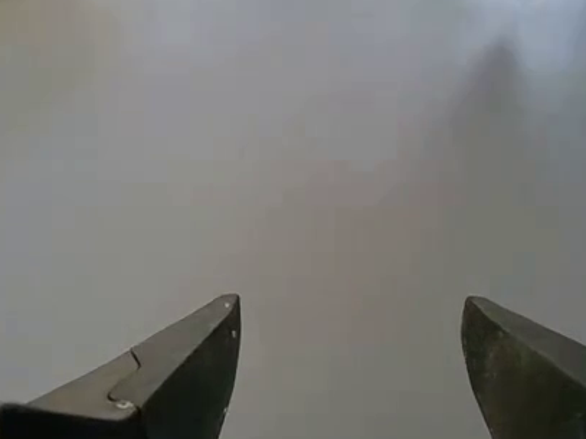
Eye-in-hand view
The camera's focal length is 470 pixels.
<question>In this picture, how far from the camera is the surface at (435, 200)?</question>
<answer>Approximately 24.4 cm.</answer>
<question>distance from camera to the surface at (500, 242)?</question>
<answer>Approximately 22.7 cm.</answer>
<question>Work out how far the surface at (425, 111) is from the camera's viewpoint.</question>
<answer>Approximately 27.7 cm.</answer>
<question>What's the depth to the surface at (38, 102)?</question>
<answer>Approximately 32.4 cm.</answer>
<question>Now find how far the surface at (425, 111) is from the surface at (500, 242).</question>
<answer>Approximately 9.4 cm.</answer>
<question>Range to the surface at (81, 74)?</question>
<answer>Approximately 33.4 cm.</answer>
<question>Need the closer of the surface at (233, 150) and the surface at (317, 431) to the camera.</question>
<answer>The surface at (317, 431).</answer>
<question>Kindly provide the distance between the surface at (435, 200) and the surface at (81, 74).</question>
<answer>Approximately 25.8 cm.</answer>
